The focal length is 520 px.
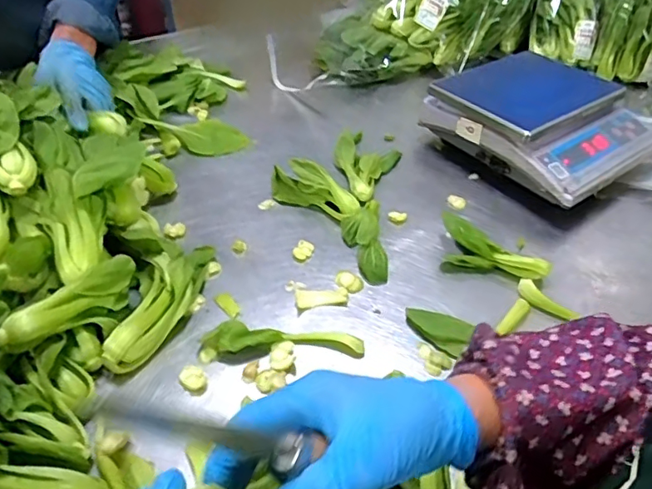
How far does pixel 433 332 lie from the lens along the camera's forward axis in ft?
1.992

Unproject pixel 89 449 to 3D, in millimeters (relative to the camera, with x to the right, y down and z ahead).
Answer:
(-214, 186, 495)

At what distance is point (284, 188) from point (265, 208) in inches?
1.63

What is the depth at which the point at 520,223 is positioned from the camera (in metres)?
0.768

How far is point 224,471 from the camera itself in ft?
0.859

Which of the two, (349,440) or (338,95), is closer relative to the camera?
(349,440)

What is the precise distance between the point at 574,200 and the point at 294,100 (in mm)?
538

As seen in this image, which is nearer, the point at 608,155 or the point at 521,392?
the point at 521,392

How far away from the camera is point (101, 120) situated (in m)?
0.722

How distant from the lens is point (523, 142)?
0.764 m

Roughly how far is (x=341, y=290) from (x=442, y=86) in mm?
388

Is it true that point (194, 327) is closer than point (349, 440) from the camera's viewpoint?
No

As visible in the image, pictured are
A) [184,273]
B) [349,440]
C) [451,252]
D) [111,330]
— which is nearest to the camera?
[349,440]

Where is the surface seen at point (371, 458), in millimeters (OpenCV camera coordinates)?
(23, 105, 257)

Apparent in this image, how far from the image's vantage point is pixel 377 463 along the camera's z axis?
10.11 inches

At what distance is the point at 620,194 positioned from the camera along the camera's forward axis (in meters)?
0.804

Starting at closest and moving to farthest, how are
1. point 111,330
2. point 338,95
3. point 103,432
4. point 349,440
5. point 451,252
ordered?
point 349,440 < point 103,432 < point 111,330 < point 451,252 < point 338,95

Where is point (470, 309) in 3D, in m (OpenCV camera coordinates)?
(0.182, 0.082, 0.649)

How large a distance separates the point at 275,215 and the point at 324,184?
85 mm

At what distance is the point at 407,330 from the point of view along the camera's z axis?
617 mm

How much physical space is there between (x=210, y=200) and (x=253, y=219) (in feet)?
0.270

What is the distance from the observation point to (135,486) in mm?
471

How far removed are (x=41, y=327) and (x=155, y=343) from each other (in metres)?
0.111
